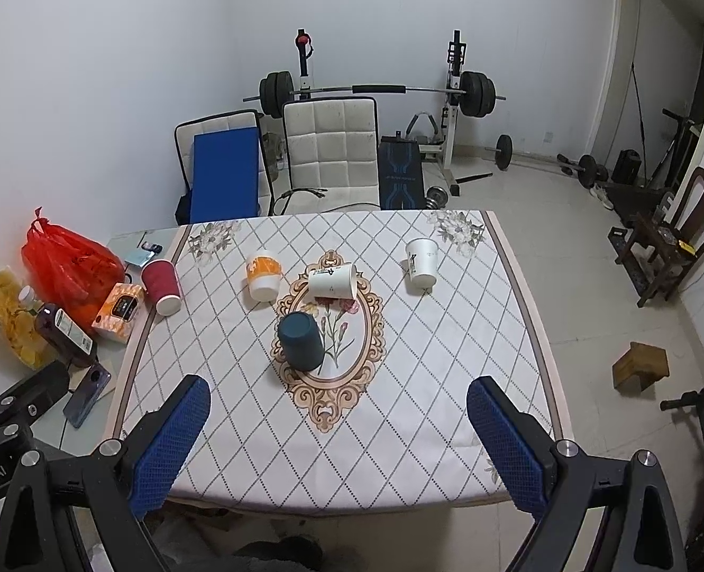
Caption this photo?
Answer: Two robot grippers face a cloth-covered table with several cups, with weightlifting gear behind it.
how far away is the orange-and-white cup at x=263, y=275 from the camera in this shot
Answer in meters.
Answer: 0.638 m
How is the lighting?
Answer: Fairly bright and even
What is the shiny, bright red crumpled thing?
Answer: A plastic bag
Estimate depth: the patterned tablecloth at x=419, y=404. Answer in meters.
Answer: 0.526 m
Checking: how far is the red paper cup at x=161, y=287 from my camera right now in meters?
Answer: 0.628 m
